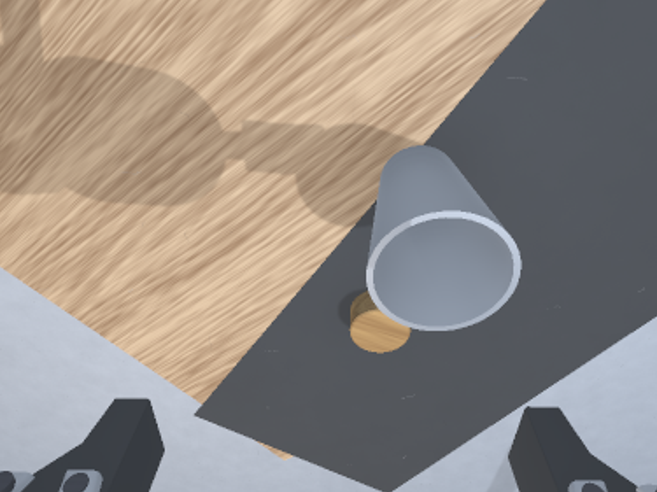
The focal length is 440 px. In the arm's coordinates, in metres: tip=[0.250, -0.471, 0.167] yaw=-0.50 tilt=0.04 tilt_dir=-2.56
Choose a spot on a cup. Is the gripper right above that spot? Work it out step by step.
Cup: pixel (437, 254)
Spot straight below the gripper: (349, 156)
Offset right in the picture ≈ 0.050 m
Offset up in the picture ≈ -0.038 m
Picture right, in the arm's axes = (cos(yaw), sin(yaw)) = (cos(-0.50), sin(-0.50)) = (0.878, -0.479)
Picture up, in the arm's axes = (-sin(yaw), cos(yaw)) = (0.479, 0.878)
Move = offset right · picture right + offset up · picture up = 0.050 · (0.878, -0.479) + (-0.038) · (0.479, 0.878) = (0.026, -0.057) m
Goal = tip + move = (0.250, -0.471) + (0.026, -0.057) = (0.276, -0.528) m
Distance to move = √(0.026² + (-0.057)²) = 0.063 m
Lined up (within 0.02 m)? 0.063 ≥ 0.02, so no
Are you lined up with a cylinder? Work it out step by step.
Cylinder: pixel (375, 326)
Spot straight below the gripper: (349, 156)
Offset right in the picture ≈ 0.021 m
Offset up in the picture ≈ -0.116 m
Picture right, in the arm's axes = (cos(yaw), sin(yaw)) = (cos(-0.50), sin(-0.50)) = (0.878, -0.479)
Picture up, in the arm's axes = (-sin(yaw), cos(yaw)) = (0.479, 0.878)
Move = offset right · picture right + offset up · picture up = 0.021 · (0.878, -0.479) + (-0.116) · (0.479, 0.878) = (-0.037, -0.112) m
Goal = tip + move = (0.250, -0.471) + (-0.037, -0.112) = (0.213, -0.583) m
Distance to move = √((-0.037)² + (-0.112)²) = 0.118 m
Lined up (within 0.02 m)? 0.118 ≥ 0.02, so no
